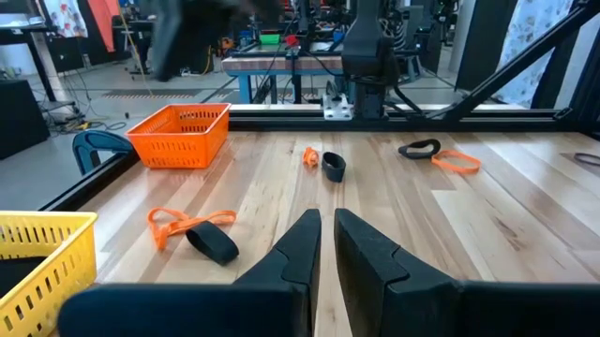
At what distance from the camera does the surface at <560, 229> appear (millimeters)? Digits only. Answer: 294
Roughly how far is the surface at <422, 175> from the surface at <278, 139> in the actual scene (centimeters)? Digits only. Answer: 24.3
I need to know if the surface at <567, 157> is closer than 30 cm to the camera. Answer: no
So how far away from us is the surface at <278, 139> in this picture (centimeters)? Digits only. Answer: 52.6
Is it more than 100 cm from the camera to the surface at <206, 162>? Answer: no
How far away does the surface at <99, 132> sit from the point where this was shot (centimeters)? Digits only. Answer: 43.6
